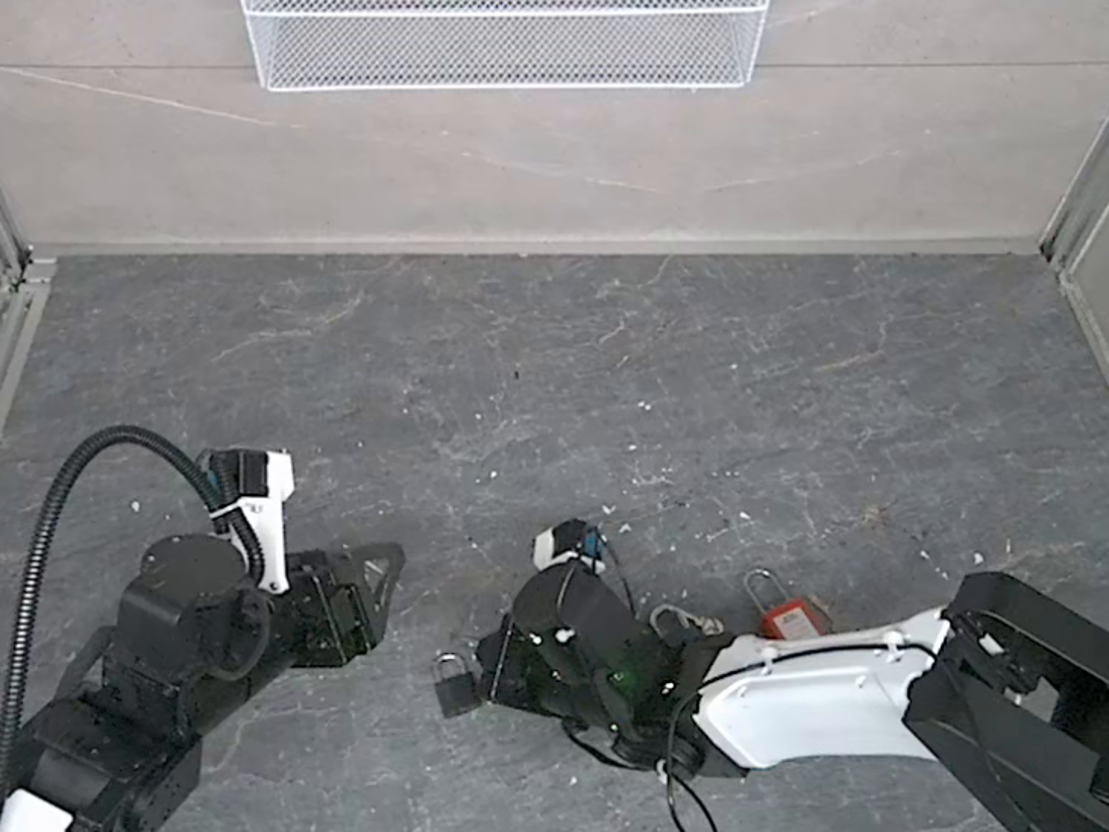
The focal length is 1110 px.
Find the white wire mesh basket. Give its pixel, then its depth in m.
(345, 3), 1.023 m
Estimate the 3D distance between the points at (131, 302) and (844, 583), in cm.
77.7
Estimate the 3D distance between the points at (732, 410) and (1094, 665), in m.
0.598
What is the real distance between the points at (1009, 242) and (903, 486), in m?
0.399
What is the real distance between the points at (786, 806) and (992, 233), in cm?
72.9
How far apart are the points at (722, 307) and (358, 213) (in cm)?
41.6
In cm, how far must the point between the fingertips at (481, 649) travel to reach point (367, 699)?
10.1
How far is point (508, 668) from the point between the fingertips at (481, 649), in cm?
10.6
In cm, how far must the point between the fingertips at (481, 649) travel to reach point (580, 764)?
11.9
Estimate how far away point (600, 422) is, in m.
1.090
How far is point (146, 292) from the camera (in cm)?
120.4
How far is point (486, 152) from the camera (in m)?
1.172
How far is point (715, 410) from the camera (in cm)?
109.7
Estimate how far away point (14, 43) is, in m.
1.071
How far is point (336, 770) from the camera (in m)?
0.872
